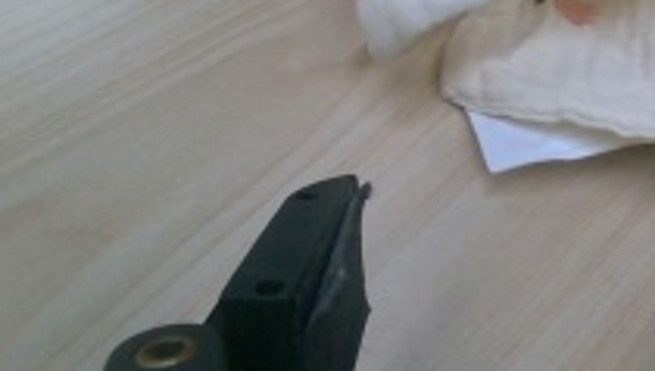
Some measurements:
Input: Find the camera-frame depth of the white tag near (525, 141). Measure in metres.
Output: The depth is 0.18 m.
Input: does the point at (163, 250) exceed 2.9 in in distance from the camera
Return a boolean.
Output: True
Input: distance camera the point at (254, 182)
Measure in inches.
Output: Estimated at 7 in.
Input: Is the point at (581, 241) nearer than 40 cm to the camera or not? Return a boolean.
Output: True
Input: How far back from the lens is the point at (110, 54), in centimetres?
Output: 19 cm, roughly.
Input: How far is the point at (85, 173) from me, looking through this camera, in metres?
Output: 0.17 m.
